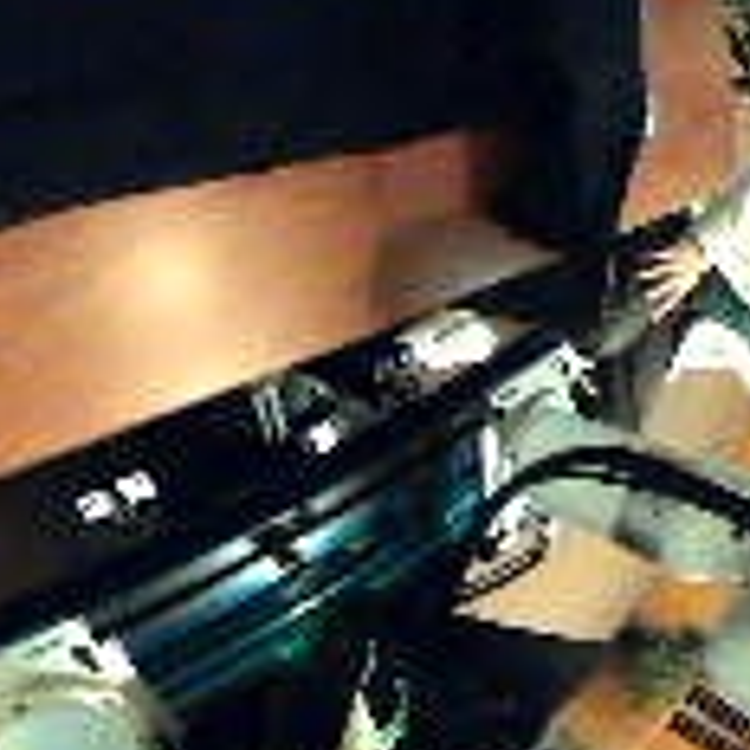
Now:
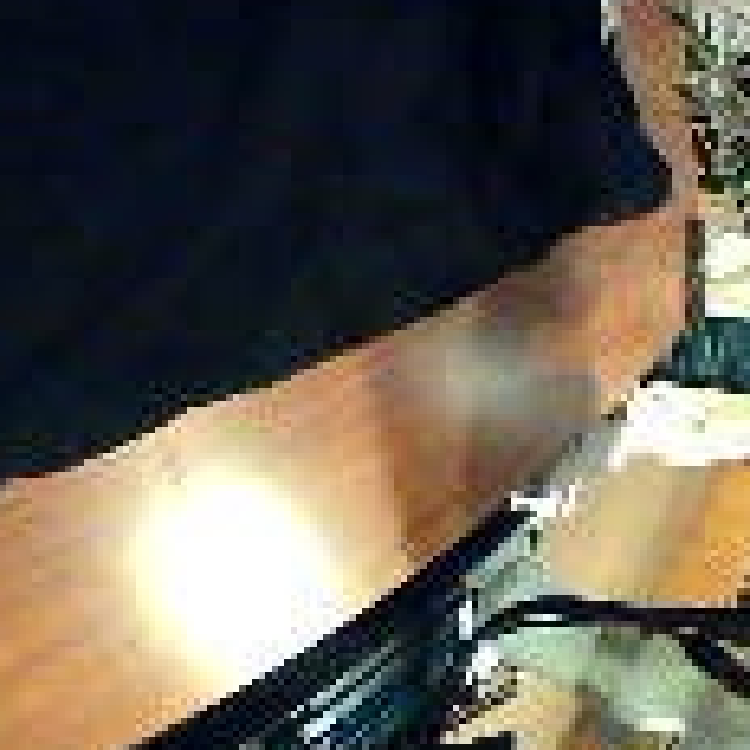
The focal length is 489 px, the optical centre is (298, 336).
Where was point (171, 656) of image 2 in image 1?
[124, 314]
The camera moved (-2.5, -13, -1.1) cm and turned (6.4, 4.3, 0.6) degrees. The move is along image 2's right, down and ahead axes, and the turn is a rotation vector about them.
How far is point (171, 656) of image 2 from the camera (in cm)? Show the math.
Same point in image 1: (124, 314)
Lens distortion: too large to triangulate
Depth by eye ~ 19.0 cm
